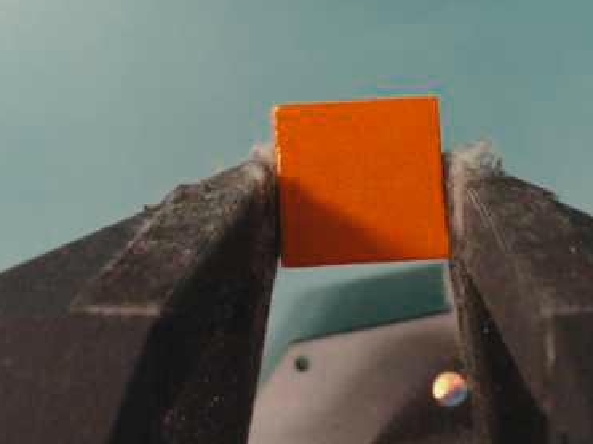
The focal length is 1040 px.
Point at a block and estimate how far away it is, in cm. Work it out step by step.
Location: (362, 186)
Opposite edges: (356, 100), (365, 263)
Apparent size = sqrt((365 - 356)**2 + (263 - 100)**2) = 163 px
Physical size ~ 2.5 cm
Depth = focal length * physical size / apparent size = 1040 * 2.5 / 163 = 16.0 cm
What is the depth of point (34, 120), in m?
0.36
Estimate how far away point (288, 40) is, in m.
0.36
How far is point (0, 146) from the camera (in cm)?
36.4
